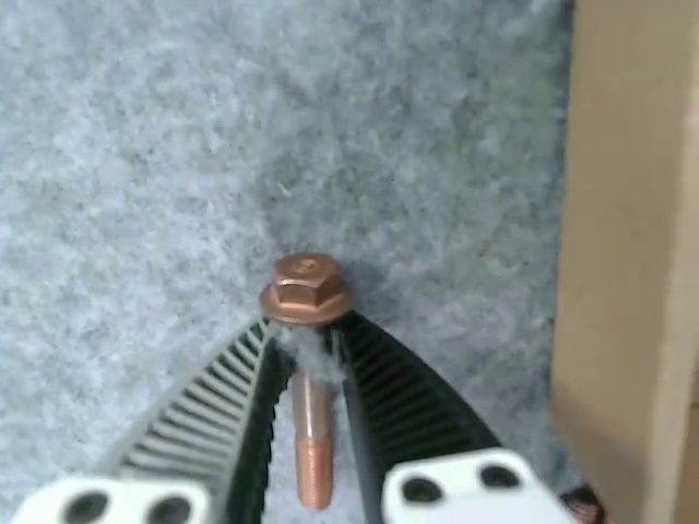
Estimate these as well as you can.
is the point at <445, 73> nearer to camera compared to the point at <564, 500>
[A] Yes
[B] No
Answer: [A]
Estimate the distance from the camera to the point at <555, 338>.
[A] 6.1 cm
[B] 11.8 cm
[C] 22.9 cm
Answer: [B]
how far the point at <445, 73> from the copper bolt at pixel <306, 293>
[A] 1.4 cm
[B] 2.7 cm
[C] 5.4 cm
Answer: [C]
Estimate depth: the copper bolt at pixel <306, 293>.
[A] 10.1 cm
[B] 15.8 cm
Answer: [A]
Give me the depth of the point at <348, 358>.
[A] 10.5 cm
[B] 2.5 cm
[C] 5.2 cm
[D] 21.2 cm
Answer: [A]
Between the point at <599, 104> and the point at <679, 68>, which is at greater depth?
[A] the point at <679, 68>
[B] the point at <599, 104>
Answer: [B]
